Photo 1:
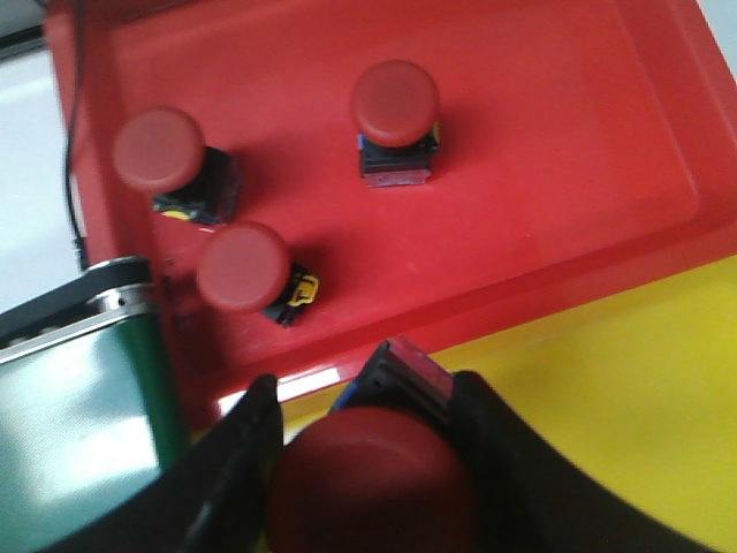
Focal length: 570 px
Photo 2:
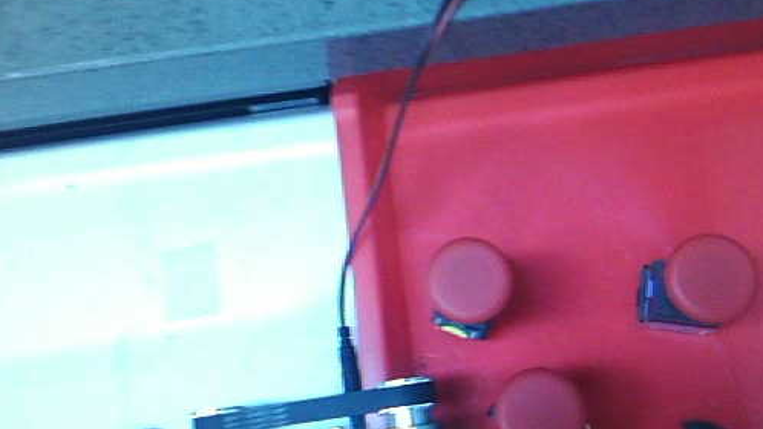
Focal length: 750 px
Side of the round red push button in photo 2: right.
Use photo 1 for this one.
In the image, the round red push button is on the left.
